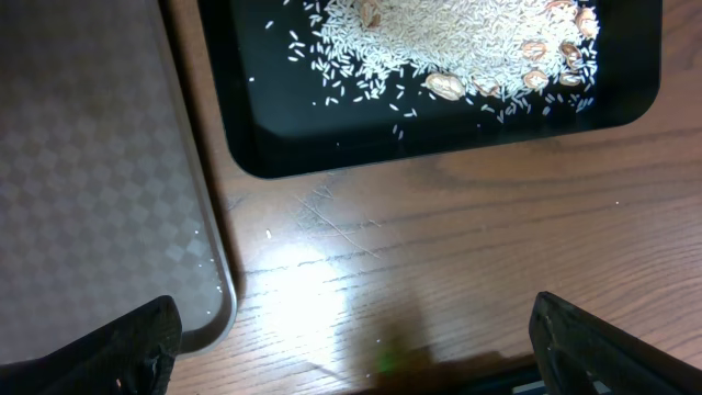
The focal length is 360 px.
the spot at pixel (253, 317) distance from viewpoint: 29 centimeters
camera depth of the spot at pixel (665, 160): 27 centimeters
distance the spot at pixel (253, 317) to the spot at pixel (200, 155): 14 centimeters
